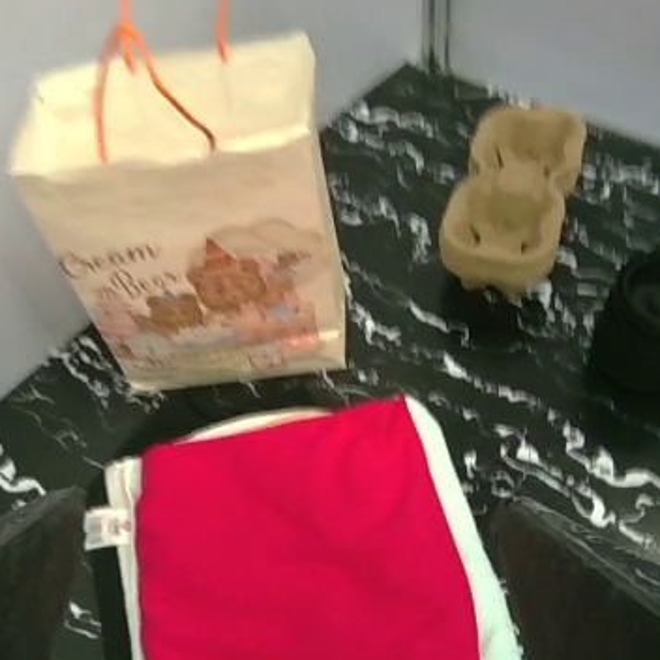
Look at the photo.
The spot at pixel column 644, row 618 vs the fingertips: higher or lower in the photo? lower
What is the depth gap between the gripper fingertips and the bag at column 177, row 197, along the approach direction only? 36.5cm
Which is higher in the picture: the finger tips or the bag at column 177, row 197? the bag at column 177, row 197
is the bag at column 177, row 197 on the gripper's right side no
